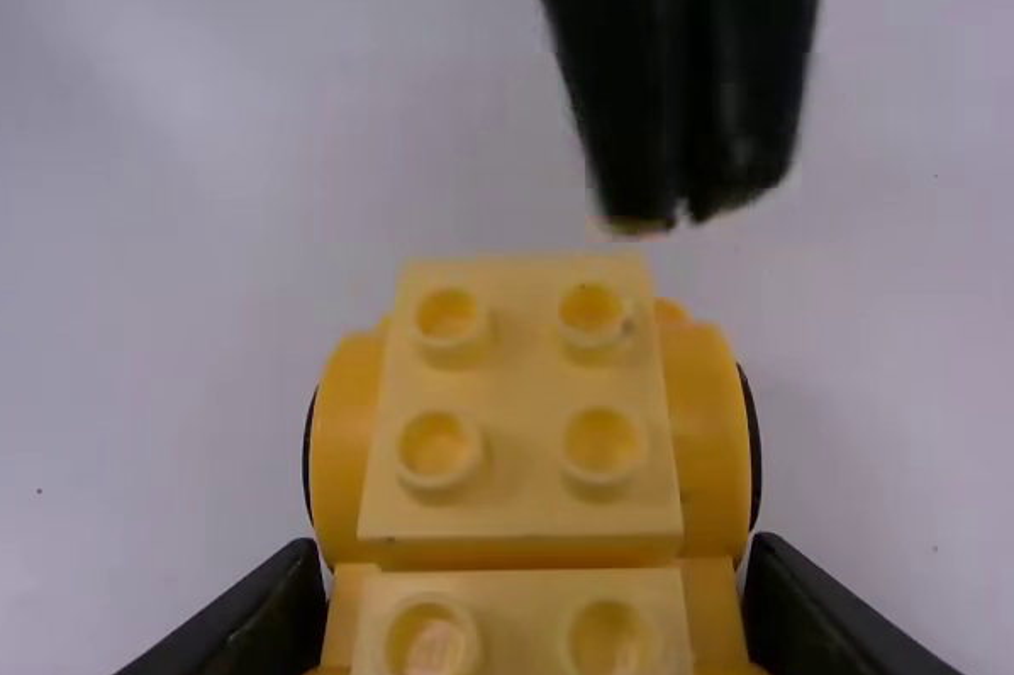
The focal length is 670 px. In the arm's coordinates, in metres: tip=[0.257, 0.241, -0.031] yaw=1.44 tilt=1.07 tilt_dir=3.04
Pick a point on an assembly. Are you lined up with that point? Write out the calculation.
Assembly: at (512, 502)
Going straight down, the gripper lands at: (537, 575)
Offset right in the image ≈ -0.001 m
Offset up in the image ≈ -0.002 m
Image right, in the arm's axes = (cos(yaw), sin(yaw)) = (cos(1.44), sin(1.44)) = (0.130, 0.991)
Image up, in the arm's axes = (-sin(yaw), cos(yaw)) = (-0.991, 0.130)
Move = offset right × image right + offset up × image up = -0.001 × (0.130, 0.991) + (-0.002) × (-0.991, 0.130) = (0.002, -0.001) m
New position = tip + move = (0.257, 0.241) + (0.002, -0.001) = (0.259, 0.240) m
Length of the move = √(0.002² + (-0.001)²) = 0.002 m
Lined up (within 0.02 m)? 0.002 < 0.02, so yes
